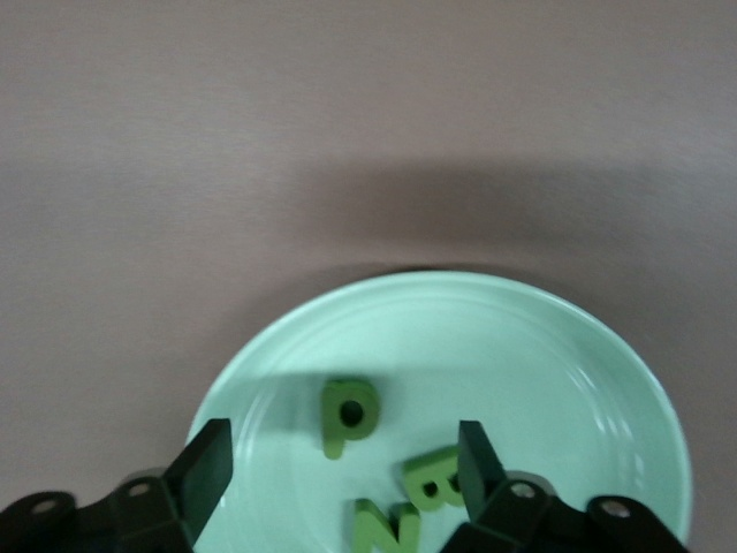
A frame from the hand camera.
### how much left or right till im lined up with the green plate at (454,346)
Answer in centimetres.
4.4 right

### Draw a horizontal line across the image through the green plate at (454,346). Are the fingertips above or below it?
below

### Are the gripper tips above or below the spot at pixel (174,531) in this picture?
above

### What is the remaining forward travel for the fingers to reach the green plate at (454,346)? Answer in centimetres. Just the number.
2.4

